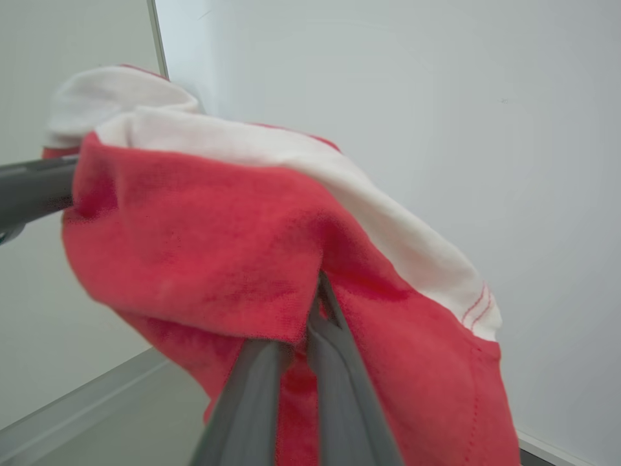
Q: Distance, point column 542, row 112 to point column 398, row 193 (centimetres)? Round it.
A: 23 centimetres.
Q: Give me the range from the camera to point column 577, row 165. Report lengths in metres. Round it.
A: 0.39 metres.
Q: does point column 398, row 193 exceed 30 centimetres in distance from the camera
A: Yes.
